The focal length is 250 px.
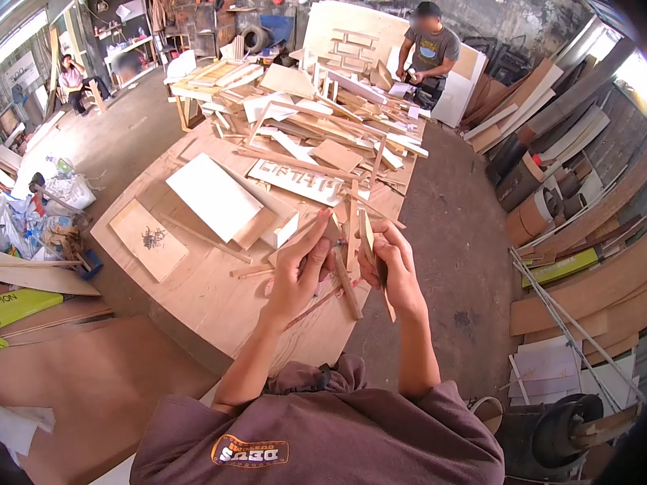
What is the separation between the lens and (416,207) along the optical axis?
6.569ft

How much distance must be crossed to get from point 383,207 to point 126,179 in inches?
91.63

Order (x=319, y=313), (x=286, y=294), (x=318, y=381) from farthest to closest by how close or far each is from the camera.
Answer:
(x=319, y=313) > (x=318, y=381) > (x=286, y=294)

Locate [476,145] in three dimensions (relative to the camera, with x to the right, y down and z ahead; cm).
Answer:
(199.0, -121.5, 257.3)

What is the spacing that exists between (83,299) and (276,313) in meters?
1.961

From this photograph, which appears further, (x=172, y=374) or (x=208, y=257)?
(x=172, y=374)

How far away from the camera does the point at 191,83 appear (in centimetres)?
162.0

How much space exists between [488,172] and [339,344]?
2.726 meters

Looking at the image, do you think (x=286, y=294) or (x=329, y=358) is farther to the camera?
(x=329, y=358)

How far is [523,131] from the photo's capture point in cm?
188.4

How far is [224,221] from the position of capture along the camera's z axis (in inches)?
33.04

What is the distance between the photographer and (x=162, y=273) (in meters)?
0.755

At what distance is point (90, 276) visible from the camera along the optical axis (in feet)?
4.044

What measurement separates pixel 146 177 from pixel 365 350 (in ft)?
5.160

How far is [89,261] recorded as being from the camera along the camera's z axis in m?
1.232

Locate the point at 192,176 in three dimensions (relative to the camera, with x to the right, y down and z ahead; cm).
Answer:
(-50.8, -25.6, 84.9)

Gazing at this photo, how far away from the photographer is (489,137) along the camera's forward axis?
2372 mm

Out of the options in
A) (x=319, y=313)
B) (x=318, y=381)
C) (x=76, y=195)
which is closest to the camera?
(x=318, y=381)

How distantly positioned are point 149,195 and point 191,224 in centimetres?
29.7

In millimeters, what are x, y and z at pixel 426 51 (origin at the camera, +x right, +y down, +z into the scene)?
(879, -1518, 1435)

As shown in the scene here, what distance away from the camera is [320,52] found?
8.490 feet

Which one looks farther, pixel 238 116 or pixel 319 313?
pixel 238 116

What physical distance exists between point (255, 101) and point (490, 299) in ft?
7.354
